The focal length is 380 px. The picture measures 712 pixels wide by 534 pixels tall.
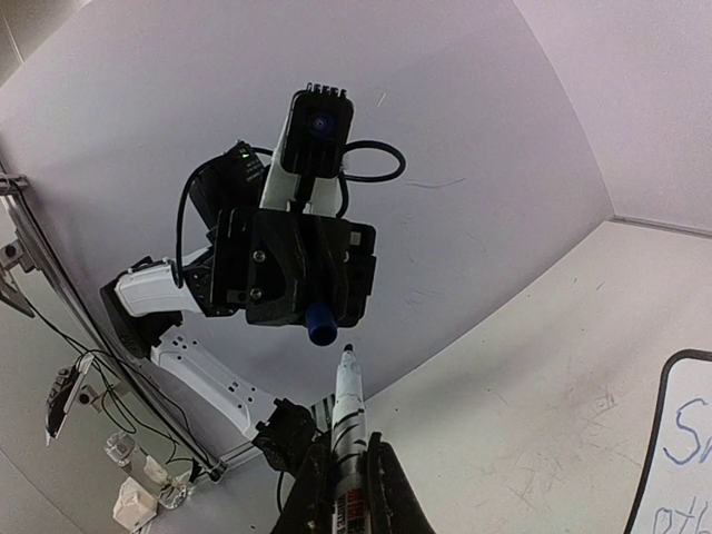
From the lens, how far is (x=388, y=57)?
0.606 m

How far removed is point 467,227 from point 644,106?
415 millimetres

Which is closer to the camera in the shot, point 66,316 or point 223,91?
point 223,91

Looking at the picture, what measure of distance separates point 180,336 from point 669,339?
68.4cm

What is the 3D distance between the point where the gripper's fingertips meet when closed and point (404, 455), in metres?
0.487

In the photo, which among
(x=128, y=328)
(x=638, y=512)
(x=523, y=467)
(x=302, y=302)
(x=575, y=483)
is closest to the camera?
(x=302, y=302)

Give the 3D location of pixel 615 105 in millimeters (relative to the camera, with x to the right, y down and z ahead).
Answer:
(506, -309, 558)

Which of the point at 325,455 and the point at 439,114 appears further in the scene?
the point at 439,114

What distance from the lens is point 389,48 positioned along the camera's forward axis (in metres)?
0.602

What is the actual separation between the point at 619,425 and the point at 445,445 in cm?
24.0

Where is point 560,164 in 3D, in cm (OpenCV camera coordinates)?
(44.4, -21.9, 70.0)

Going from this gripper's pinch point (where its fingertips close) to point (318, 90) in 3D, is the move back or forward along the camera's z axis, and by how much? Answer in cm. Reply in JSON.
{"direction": "forward", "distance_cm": 10.3}

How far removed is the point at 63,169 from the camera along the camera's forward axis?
560 mm

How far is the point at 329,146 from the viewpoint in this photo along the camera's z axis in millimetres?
214

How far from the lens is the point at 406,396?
64.2 cm

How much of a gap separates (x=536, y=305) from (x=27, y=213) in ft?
3.199

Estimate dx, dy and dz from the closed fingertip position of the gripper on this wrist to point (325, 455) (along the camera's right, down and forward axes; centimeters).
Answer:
(-0.8, -0.4, -0.5)

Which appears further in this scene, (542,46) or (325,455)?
(542,46)

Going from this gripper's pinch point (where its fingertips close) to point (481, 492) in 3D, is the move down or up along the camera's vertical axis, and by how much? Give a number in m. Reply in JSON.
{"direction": "down", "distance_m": 0.216}

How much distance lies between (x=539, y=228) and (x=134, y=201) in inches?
30.60

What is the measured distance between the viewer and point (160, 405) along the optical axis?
2.190 ft

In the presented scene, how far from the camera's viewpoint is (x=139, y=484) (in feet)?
2.075

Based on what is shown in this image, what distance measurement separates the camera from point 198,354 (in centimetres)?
51.3

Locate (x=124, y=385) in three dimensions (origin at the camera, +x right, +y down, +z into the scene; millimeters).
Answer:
(-452, 236, 659)

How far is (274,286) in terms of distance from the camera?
0.206 m

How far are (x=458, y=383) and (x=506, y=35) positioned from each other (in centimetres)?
67.3

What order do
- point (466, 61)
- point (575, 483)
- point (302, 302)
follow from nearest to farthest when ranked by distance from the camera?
1. point (302, 302)
2. point (575, 483)
3. point (466, 61)
